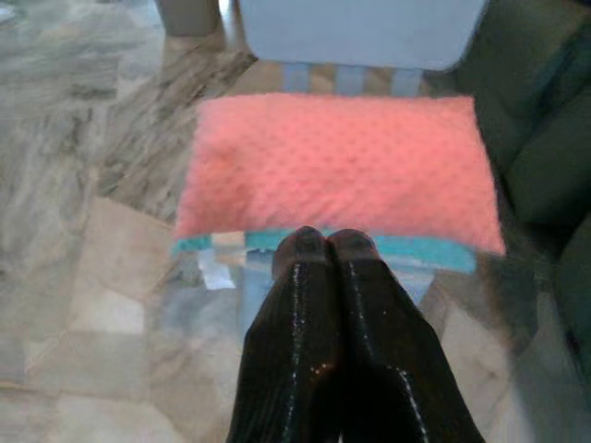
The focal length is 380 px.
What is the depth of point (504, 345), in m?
0.795
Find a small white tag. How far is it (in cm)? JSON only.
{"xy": [216, 274], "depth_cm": 57.4}
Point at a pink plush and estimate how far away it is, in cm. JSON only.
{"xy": [389, 166], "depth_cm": 48.3}
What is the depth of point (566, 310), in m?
0.769
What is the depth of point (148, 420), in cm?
70.7
